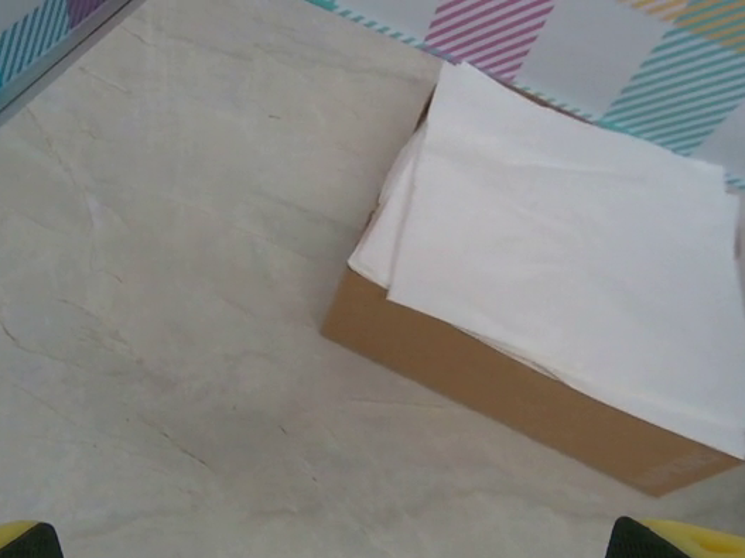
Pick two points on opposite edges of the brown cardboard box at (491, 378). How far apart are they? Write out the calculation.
True span ~ 19.9 cm
Edge pixels: (334, 302), (697, 479)
Span in the image = sqrt((697 - 334)**2 + (479 - 302)**2) = 404 px
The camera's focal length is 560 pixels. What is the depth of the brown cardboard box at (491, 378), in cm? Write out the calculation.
Depth = focal length * true span / span in the image = 560 * 19.9 / 404 = 27.6 cm
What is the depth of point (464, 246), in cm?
26.9
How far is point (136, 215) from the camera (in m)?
0.31
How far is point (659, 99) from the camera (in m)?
0.47
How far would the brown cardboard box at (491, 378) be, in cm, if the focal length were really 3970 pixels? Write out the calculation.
Depth = focal length * true span / span in the image = 3970 * 19.9 / 404 = 195.6 cm
